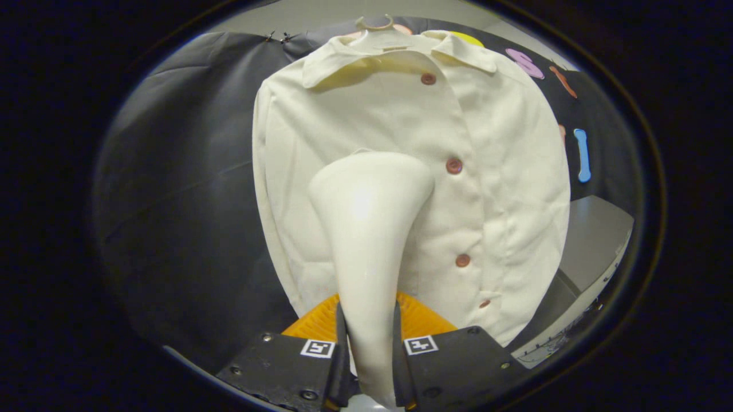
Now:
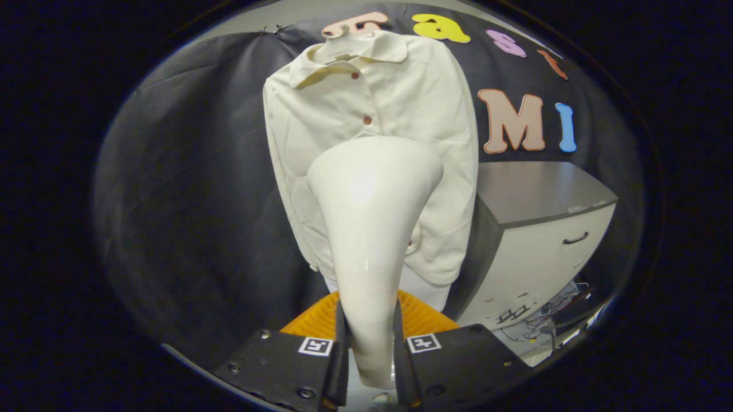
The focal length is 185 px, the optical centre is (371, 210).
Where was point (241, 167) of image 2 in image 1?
[219, 219]
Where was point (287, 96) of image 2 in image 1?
[293, 103]
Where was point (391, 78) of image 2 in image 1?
[484, 94]
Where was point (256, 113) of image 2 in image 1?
[244, 139]
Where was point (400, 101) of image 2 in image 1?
[503, 136]
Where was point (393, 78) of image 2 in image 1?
[487, 94]
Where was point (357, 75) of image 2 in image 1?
[433, 80]
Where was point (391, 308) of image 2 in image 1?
on the gripper
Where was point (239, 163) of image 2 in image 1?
[216, 212]
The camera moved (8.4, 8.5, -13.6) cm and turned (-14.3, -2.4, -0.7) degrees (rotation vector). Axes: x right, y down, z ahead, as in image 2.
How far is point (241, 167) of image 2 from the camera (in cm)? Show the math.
Match in image 1: (219, 219)
Lens distortion: too large to triangulate
Estimated depth ≈ 40.1 cm
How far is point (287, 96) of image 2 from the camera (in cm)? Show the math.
Match in image 1: (293, 103)
Lens distortion: too large to triangulate
Estimated depth ≈ 24.4 cm
